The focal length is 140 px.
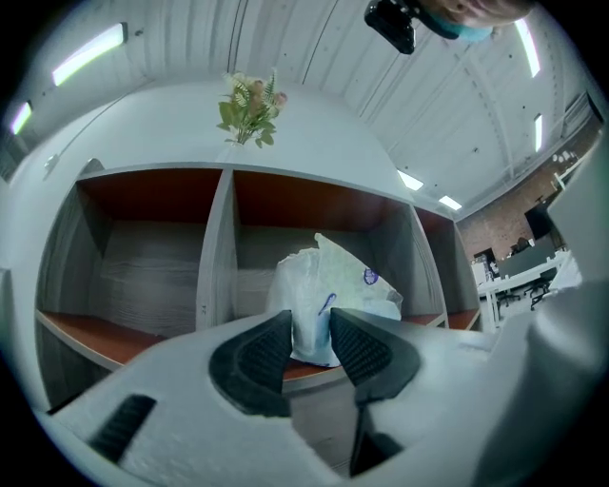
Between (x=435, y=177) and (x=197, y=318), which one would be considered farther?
(x=435, y=177)

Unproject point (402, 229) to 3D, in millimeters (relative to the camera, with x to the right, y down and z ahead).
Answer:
(190, -25, 257)

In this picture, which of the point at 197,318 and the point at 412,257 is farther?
the point at 412,257

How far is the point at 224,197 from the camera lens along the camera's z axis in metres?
0.130

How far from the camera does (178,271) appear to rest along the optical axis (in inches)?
7.43

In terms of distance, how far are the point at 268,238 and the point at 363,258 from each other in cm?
21.6

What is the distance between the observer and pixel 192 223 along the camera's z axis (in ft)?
0.737

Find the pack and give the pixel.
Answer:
[324, 285]

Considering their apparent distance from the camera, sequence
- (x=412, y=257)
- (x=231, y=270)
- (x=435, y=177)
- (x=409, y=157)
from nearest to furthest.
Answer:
(x=231, y=270) < (x=412, y=257) < (x=409, y=157) < (x=435, y=177)

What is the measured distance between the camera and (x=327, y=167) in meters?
0.417

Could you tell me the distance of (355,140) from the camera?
60.3cm

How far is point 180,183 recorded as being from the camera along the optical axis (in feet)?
0.475

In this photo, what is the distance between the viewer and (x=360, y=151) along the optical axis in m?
0.555

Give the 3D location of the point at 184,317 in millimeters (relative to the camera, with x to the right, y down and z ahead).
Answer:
(-190, 117, 167)

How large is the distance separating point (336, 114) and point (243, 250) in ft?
3.282

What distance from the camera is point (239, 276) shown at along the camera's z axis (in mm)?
223

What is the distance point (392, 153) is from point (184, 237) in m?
2.596

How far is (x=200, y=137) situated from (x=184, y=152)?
8.5cm
